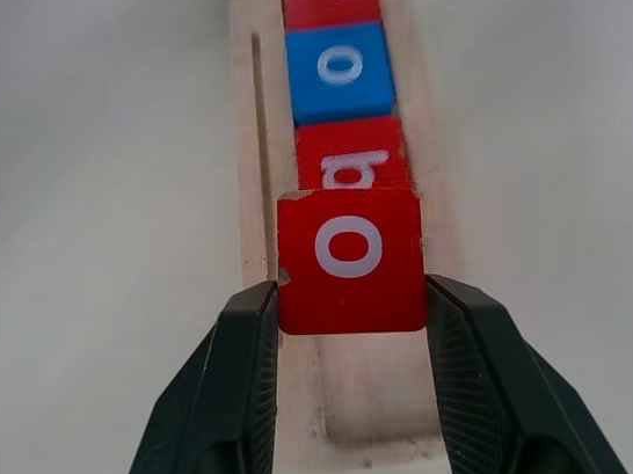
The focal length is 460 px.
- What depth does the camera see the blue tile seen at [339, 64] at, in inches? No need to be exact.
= 5
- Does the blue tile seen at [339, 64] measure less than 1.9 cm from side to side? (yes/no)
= No
